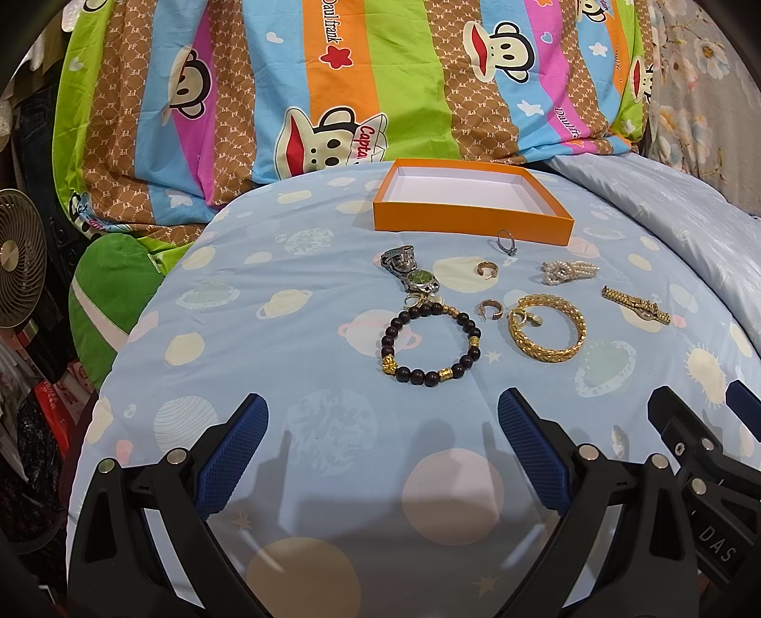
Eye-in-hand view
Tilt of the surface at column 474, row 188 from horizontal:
1 degree
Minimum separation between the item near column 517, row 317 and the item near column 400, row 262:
5.7 cm
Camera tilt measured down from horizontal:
42 degrees
